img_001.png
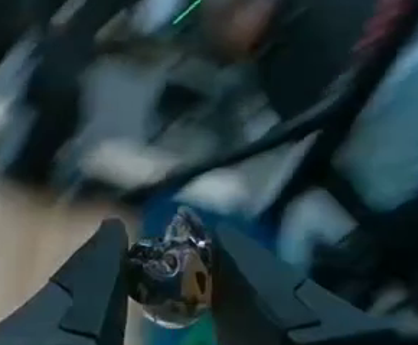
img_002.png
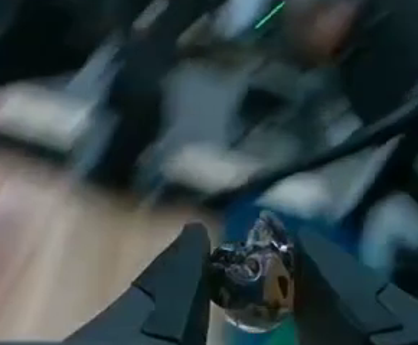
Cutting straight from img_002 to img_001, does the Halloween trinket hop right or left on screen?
left

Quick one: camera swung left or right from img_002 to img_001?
right

